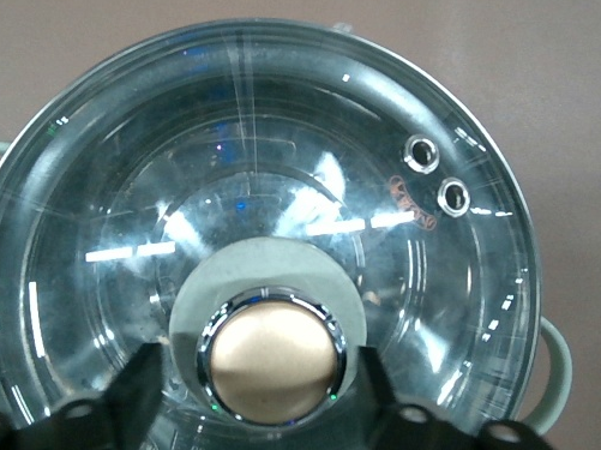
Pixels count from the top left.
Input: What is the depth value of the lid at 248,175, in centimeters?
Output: Around 18.8 cm.
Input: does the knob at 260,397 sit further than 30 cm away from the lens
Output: no
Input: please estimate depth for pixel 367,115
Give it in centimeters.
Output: It's roughly 18.4 cm from the lens.
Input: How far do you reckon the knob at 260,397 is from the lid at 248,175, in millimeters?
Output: It's about 88 mm.
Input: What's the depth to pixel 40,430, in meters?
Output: That's 0.112 m.
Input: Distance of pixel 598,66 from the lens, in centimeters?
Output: Depth: 34.2 cm.
